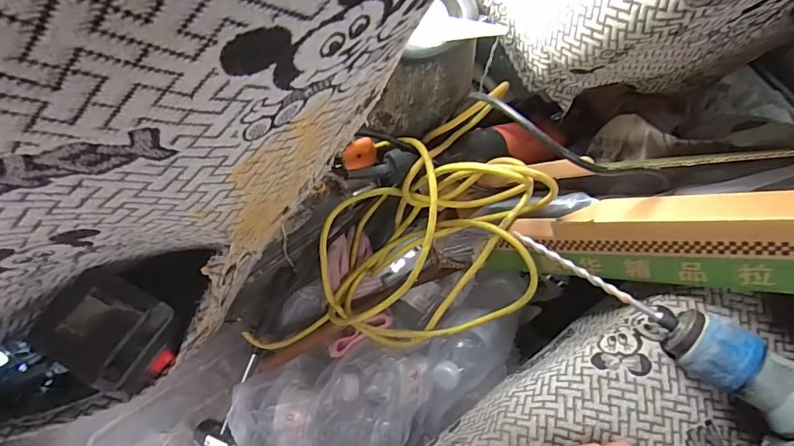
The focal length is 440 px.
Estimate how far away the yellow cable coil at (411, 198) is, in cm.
53.5
